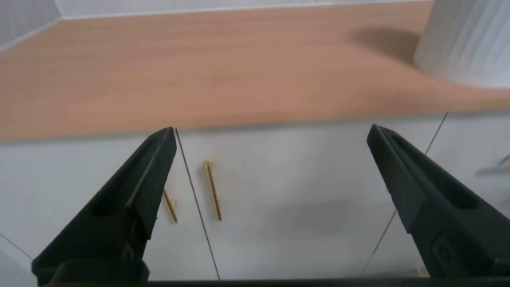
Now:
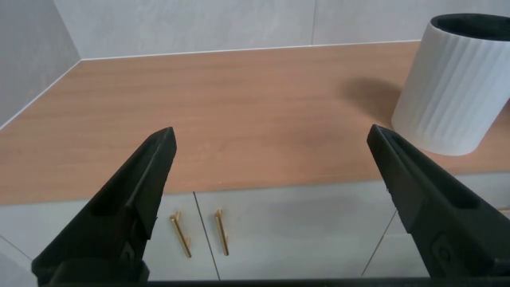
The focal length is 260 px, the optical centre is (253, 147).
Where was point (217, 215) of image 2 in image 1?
[206, 168]
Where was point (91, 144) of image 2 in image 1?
[57, 84]
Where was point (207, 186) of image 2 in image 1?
[191, 119]
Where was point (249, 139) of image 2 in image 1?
[244, 77]
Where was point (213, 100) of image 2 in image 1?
[205, 46]
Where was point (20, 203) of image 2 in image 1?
out of view
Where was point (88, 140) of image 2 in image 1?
[55, 81]
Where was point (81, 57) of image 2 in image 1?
[62, 15]
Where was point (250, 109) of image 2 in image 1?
[247, 53]
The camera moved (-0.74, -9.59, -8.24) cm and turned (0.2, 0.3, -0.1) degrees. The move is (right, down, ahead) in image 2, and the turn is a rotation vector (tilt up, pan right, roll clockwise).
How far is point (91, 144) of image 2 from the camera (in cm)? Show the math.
In image 1: (57, 84)
Lens distortion: small
With the camera's turn undone = (57, 84) rotated by (-0.2, -0.3, 0.1) degrees = (55, 84)
Parallax in y = 84 - 144 = -60 px
Pixels from centre = 84 - 147 = -63 px
Depth = (focal length × move down - pixels from centre × move ahead) / parallax = (260 × (-9.59) - (-63) × (-8.24)) / (-60) = (-2493.4 - 519.12) / (-60) = -3012.52 / (-60) = 50.2 cm
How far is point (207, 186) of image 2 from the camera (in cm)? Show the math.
In image 1: (191, 119)
Lens distortion: small
With the camera's turn undone = (191, 119) rotated by (-0.2, -0.3, 0.1) degrees = (190, 120)
Parallax in y = 120 - 186 = -66 px
Pixels from centre = 120 - 147 = -27 px
Depth = (focal length × move down - pixels from centre × move ahead) / parallax = (260 × (-9.59) - (-27) × (-8.24)) / (-66) = (-2493.4 - 222.48) / (-66) = -2715.88 / (-66) = 41.1 cm
